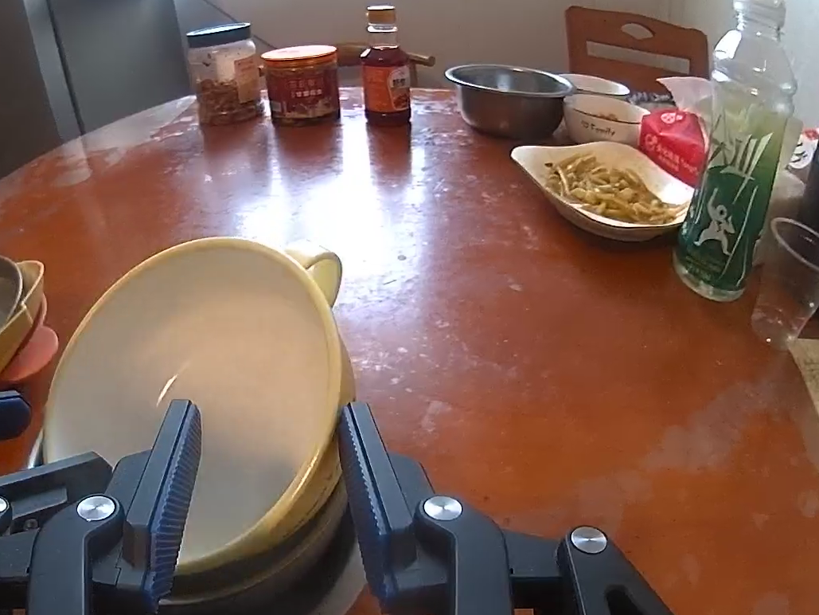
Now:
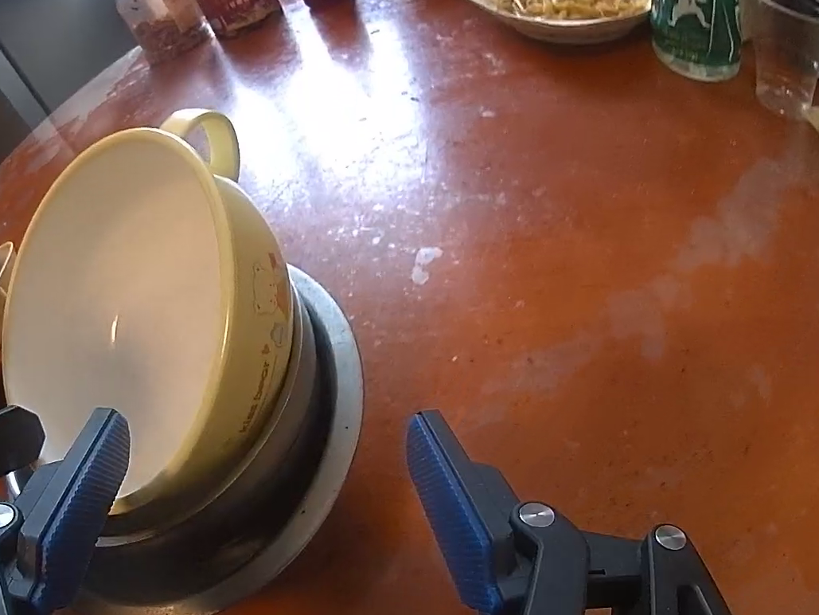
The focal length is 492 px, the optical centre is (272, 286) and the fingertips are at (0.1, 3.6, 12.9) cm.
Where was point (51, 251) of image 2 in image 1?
[125, 310]
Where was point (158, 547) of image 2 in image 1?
out of view
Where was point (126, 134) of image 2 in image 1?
[248, 242]
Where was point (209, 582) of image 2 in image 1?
out of view
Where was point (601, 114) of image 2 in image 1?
[612, 312]
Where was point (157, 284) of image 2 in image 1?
[220, 376]
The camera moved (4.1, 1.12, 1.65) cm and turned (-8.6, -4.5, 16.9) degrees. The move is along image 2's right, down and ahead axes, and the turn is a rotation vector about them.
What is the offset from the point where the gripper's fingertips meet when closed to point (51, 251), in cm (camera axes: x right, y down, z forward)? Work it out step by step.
In image 1: (125, 310)
Lens distortion: too large to triangulate
Depth ≈ 16.7 cm
Right of the camera ≈ -8.1 cm
Down from the camera ≈ -1.3 cm
Offset = (right, down, depth) - fingertips = (-8.1, -1.3, 16.7) - (0.1, 3.6, 12.9) = (-8.2, -4.9, 3.8) cm
Between the fingers? no
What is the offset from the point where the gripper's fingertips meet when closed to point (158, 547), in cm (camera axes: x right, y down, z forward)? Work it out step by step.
In image 1: out of view, so can't triangulate
Depth ≈ 12.0 cm
Right of the camera ≈ -3.2 cm
Down from the camera ≈ 7.2 cm
Offset = (right, down, depth) - fingertips = (-3.2, 7.2, 12.0) - (0.1, 3.6, 12.9) = (-3.3, 3.6, -0.9) cm
Between the fingers? no
